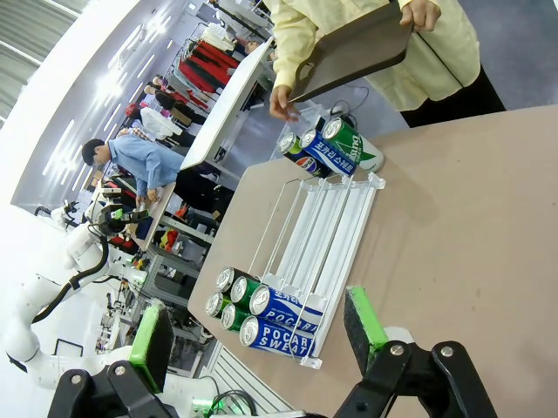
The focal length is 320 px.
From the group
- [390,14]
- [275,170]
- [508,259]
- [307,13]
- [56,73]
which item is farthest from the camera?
[56,73]

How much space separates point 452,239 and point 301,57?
0.550m

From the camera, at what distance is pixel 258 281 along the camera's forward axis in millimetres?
608

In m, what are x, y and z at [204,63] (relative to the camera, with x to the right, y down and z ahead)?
(-0.906, -1.858, 3.481)

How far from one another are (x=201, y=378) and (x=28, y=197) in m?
3.854

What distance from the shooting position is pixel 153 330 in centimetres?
11.9

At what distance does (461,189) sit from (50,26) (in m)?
4.852

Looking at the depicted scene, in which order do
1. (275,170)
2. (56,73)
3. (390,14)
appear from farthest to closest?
(56,73) → (275,170) → (390,14)

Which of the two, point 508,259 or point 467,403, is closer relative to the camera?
point 467,403

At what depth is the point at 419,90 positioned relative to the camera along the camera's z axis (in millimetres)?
698

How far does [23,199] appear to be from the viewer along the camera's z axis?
126.22 inches

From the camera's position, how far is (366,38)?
1.806ft

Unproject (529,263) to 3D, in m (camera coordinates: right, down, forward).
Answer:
(0.322, 0.061, 0.316)

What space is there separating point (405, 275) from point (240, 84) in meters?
2.071

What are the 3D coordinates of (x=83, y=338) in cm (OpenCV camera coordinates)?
(-173.8, 108.3, 230.2)

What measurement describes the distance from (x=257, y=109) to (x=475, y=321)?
171.18 inches

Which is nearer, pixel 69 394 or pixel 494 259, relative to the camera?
pixel 69 394

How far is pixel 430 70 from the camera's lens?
63.0 cm

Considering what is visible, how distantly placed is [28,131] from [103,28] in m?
1.695

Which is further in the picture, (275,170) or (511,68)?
(511,68)

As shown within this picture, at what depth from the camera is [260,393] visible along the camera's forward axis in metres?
0.819

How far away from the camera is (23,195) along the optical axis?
316.8cm

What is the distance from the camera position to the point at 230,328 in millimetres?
553
